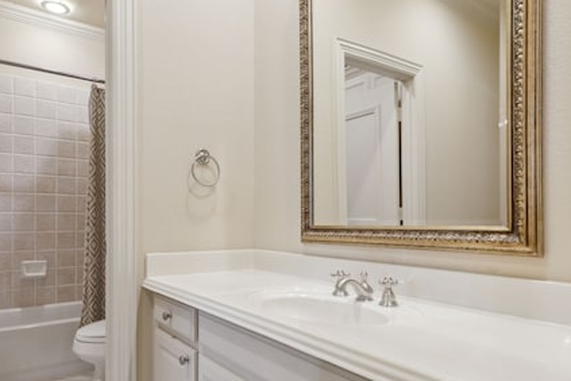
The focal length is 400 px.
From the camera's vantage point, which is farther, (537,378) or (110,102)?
(110,102)

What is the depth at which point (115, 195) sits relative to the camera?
155 cm

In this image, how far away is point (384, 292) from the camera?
1210mm

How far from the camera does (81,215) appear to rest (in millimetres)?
2973

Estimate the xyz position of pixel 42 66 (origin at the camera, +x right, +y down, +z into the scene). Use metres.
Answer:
(-1.80, -0.91, 2.88)

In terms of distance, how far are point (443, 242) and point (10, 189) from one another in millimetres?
2811

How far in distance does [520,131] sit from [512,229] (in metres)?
0.25

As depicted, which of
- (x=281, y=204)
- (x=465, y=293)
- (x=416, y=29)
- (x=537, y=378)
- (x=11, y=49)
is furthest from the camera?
(x=11, y=49)

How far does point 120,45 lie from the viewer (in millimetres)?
1593

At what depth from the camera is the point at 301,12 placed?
1759 millimetres

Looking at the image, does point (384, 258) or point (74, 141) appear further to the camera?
point (74, 141)

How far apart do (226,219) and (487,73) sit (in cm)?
119

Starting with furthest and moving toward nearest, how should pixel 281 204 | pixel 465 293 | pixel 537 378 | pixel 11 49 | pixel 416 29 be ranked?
pixel 11 49 → pixel 281 204 → pixel 416 29 → pixel 465 293 → pixel 537 378

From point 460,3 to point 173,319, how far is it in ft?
4.54

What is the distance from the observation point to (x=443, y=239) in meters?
1.22

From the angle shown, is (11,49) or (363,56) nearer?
(363,56)

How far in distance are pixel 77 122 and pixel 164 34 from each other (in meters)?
1.69

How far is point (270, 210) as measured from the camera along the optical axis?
1.88m

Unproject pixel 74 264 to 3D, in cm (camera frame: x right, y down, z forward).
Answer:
(-160, 56, 288)

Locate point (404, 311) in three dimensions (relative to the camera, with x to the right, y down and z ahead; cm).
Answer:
(32, 34, 111)

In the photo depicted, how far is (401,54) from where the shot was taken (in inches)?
55.8

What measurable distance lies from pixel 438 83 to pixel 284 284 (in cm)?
87

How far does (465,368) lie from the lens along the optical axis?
0.65 m
